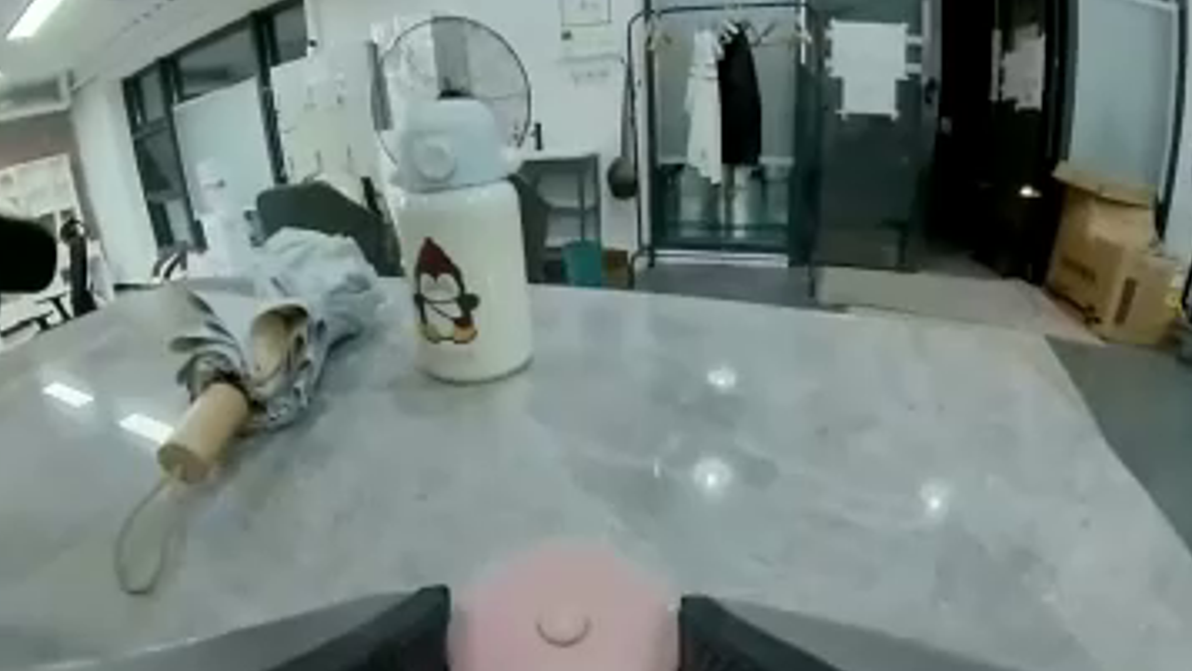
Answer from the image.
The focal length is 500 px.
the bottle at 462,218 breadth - 0.08 metres.
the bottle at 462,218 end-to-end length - 0.18 metres.
